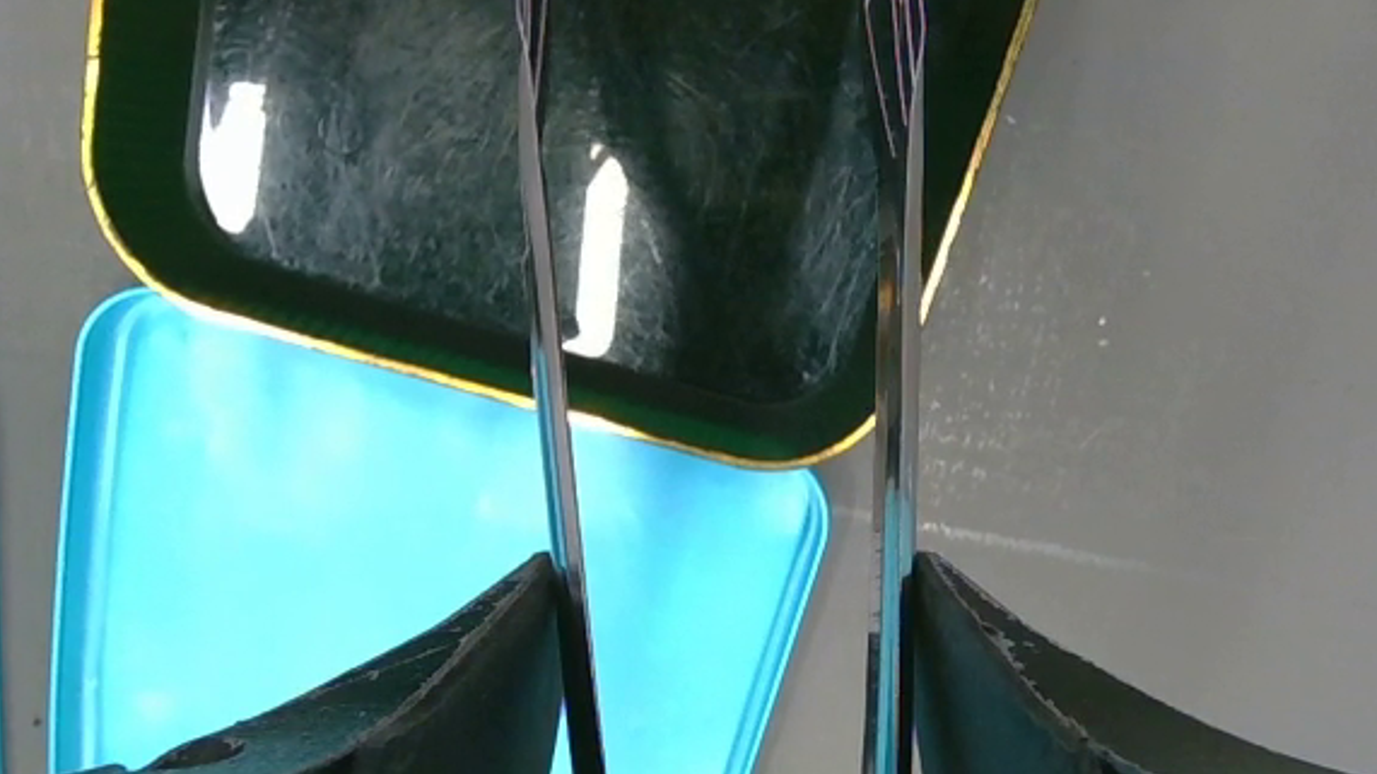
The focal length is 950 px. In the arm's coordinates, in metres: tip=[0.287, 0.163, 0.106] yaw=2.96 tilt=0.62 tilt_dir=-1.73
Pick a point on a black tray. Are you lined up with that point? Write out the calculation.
Black tray: pixel (307, 51)
Spot straight below the gripper: (742, 458)
Gap right in the picture ≈ -0.098 m
Gap up in the picture ≈ 0.089 m
Picture right, in the arm's axes = (cos(yaw), sin(yaw)) = (cos(2.96), sin(2.96)) = (-0.984, 0.181)
Picture up, in the arm's axes = (-sin(yaw), cos(yaw)) = (-0.181, -0.984)
Move = gap right * picture right + gap up * picture up = -0.098 * (-0.984, 0.181) + 0.089 * (-0.181, -0.984) = (0.080, -0.105) m
Goal = tip + move = (0.287, 0.163) + (0.080, -0.105) = (0.367, 0.058) m
Length of the move = sqrt(0.080^2 + (-0.105)^2) = 0.132 m
Lined up (within 0.02 m)? 0.132 >= 0.02, so no
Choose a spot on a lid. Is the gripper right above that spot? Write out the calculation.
Lid: pixel (285, 509)
Spot straight below the gripper: (742, 458)
Gap right in the picture ≈ -0.118 m
Gap up in the picture ≈ -0.022 m
Picture right, in the arm's axes = (cos(yaw), sin(yaw)) = (cos(2.96), sin(2.96)) = (-0.984, 0.181)
Picture up, in the arm's axes = (-sin(yaw), cos(yaw)) = (-0.181, -0.984)
Move = gap right * picture right + gap up * picture up = -0.118 * (-0.984, 0.181) + (-0.022) * (-0.181, -0.984) = (0.120, 0.000) m
Goal = tip + move = (0.287, 0.163) + (0.120, 0.000) = (0.407, 0.163) m
Length of the move = sqrt(0.120^2 + 0.000^2) = 0.120 m
Lined up (within 0.02 m)? 0.120 >= 0.02, so no
